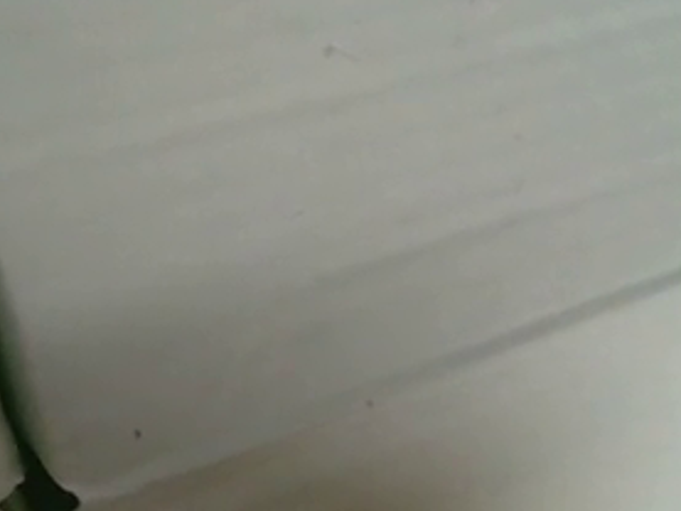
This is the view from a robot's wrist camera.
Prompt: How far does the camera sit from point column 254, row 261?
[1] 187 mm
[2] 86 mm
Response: [2]

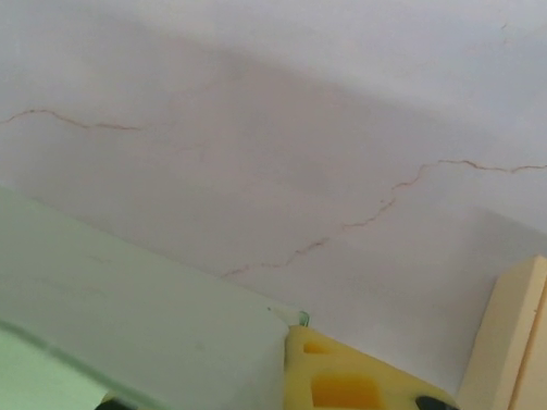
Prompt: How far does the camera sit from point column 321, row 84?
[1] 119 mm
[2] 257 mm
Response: [2]

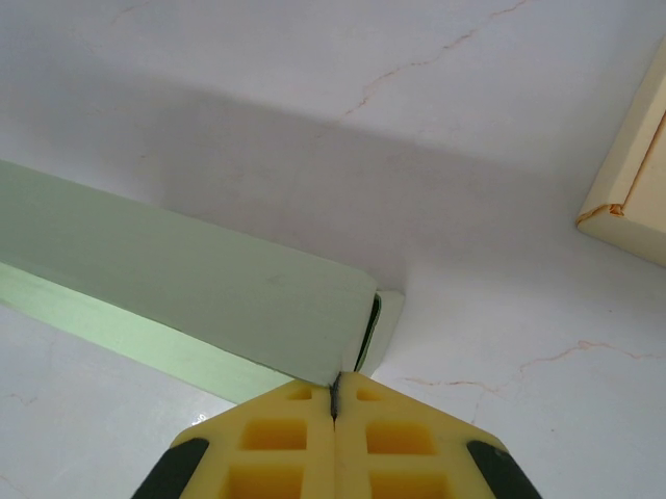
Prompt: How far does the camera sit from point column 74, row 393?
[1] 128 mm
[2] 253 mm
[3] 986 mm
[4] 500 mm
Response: [2]

